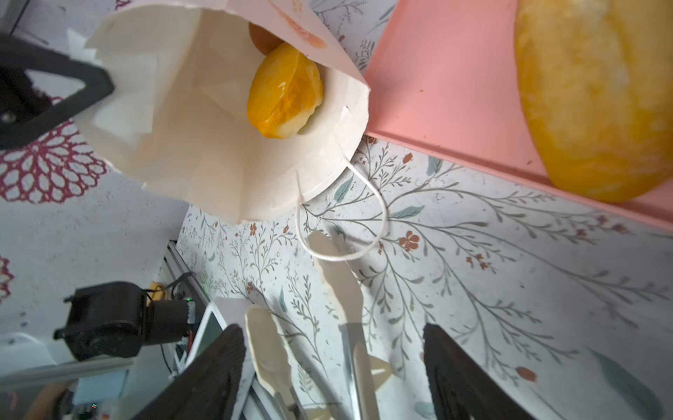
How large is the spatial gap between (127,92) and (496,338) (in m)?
0.308

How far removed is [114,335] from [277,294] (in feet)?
0.757

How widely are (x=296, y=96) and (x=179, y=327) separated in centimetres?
37.7

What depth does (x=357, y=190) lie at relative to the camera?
23.2cm

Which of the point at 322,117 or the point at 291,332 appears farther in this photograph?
the point at 322,117

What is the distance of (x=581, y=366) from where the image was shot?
0.367ft

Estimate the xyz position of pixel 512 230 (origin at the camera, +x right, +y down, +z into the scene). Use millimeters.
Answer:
(108, 15, 142)

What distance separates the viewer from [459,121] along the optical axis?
17.6cm

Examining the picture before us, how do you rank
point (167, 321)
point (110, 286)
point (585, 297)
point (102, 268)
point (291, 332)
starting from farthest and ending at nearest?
point (102, 268)
point (167, 321)
point (110, 286)
point (291, 332)
point (585, 297)

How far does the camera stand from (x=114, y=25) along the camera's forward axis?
6.35 inches

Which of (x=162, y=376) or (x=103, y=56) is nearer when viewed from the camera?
(x=103, y=56)

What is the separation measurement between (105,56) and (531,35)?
0.885ft

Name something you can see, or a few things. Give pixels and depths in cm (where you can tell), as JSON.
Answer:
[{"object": "paper bag", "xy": [182, 127]}, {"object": "pink tray", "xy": [437, 72], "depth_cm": 19.9}]

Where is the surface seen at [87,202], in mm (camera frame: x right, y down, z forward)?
(-554, -5, 527)

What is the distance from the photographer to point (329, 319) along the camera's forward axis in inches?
8.60

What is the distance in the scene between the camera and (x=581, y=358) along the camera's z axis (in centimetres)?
11.2

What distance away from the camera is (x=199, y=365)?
0.234 ft

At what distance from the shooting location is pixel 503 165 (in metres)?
0.150
